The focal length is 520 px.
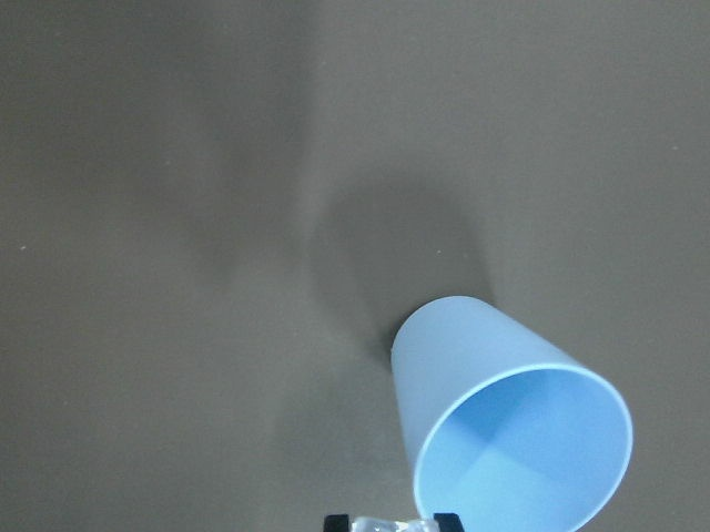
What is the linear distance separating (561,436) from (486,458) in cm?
3.4

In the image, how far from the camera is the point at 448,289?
238 millimetres

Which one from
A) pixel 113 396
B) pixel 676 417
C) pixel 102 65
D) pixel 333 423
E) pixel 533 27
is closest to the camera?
pixel 102 65

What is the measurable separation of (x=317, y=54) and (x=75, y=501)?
0.748 feet

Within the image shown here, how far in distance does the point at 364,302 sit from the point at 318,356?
0.109 ft

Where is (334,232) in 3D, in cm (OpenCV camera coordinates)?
(-0.9, -1.6, 22.0)

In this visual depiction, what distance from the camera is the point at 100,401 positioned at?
0.745ft

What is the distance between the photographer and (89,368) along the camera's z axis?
0.726 feet

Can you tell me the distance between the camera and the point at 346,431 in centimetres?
25.3

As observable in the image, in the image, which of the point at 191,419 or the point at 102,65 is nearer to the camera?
the point at 102,65

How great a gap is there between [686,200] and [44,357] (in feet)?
0.973

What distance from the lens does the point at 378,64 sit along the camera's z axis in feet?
0.660

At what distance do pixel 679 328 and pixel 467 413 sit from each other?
0.125 meters

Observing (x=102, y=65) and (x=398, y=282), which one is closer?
(x=102, y=65)

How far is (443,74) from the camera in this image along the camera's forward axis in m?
0.206

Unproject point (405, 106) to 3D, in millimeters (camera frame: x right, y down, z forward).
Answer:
(20, -65, 208)

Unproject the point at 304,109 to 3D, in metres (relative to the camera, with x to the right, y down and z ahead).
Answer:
(-0.020, -0.063, 0.202)

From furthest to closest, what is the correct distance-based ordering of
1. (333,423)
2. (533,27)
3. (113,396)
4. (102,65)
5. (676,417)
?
(676,417)
(333,423)
(113,396)
(533,27)
(102,65)

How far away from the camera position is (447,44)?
0.203 meters

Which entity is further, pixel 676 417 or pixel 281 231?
pixel 676 417

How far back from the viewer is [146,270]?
21.2 centimetres

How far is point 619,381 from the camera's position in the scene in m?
0.272

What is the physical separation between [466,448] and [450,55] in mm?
164
